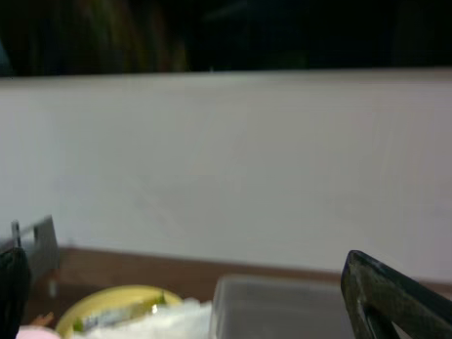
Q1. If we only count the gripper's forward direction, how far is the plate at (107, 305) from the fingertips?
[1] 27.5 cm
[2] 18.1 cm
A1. [1] 27.5 cm

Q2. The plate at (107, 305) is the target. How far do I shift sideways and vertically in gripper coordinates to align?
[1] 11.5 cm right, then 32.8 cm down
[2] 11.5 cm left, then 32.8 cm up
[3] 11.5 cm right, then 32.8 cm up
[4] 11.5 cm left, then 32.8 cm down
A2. [4] 11.5 cm left, then 32.8 cm down

